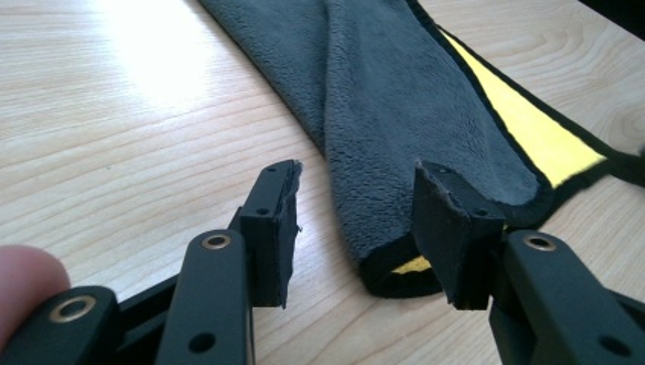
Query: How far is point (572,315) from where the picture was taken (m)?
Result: Roughly 0.051 metres.
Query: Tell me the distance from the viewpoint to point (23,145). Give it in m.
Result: About 0.131 metres from the camera.
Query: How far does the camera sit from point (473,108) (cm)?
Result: Depth: 21.3 centimetres.
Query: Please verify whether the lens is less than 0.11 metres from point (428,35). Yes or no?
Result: No.
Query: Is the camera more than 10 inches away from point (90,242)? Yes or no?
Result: No.
